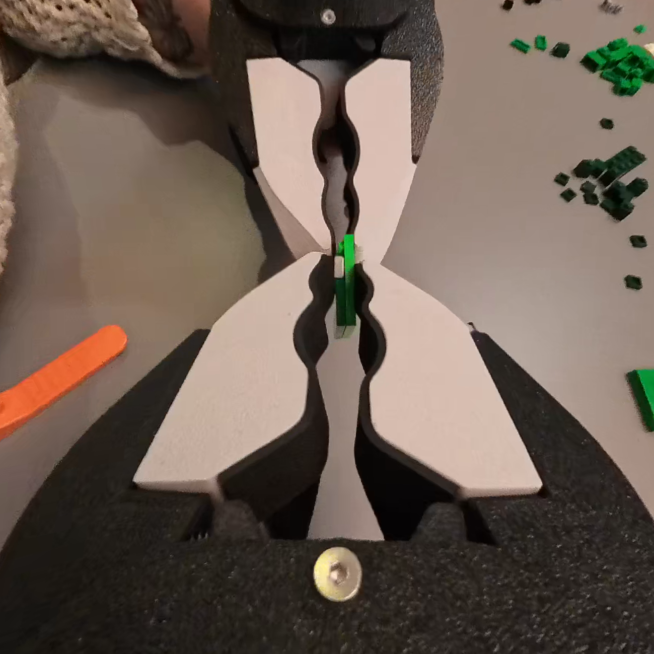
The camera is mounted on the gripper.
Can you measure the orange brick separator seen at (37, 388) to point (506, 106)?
about 347 mm
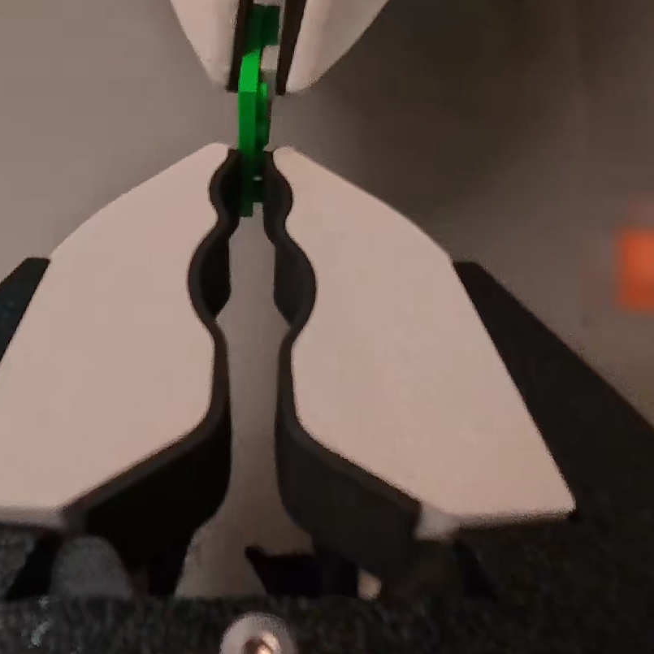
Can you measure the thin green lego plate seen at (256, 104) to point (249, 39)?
about 15 mm
